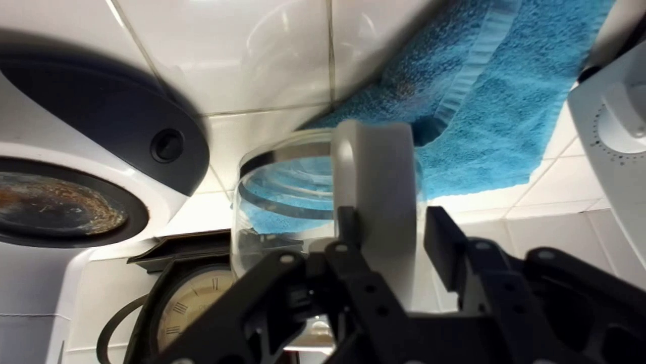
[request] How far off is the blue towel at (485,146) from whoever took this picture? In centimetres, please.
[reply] ~31.5 centimetres
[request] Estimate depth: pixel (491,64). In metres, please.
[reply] ~0.239 metres
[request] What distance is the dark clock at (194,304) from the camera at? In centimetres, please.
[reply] ~41.9 centimetres
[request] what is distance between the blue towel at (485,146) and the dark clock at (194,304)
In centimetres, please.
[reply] ~34.6 centimetres
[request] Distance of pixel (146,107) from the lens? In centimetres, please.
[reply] ~23.5 centimetres
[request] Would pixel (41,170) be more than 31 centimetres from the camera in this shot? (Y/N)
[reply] N
